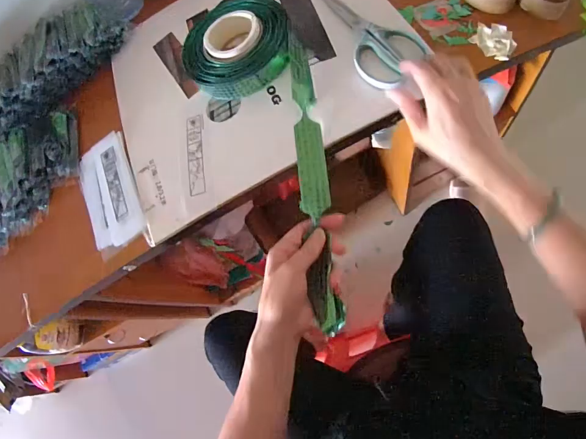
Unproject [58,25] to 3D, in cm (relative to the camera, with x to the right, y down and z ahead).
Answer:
(-41.1, -32.8, 48.5)

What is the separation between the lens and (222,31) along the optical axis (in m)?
0.464

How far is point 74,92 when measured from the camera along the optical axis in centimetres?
52.7

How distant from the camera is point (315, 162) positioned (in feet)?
1.295

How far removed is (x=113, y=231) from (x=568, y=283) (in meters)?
0.509

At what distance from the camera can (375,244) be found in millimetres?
1097

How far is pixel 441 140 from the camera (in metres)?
0.302

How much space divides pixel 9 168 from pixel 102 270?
0.260 metres

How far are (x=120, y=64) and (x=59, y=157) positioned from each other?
0.172 metres

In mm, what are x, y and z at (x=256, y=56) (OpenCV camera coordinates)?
(-46, -192, 414)

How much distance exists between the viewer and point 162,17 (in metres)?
0.518

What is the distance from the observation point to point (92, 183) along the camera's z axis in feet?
1.536

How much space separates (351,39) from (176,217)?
29.7 centimetres

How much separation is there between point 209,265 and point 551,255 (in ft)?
2.482

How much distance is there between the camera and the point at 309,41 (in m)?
0.437

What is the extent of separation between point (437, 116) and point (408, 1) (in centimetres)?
25.0

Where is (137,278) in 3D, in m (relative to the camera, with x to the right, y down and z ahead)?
(-0.331, 0.124, 0.740)

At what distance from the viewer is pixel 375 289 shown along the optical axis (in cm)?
108.1
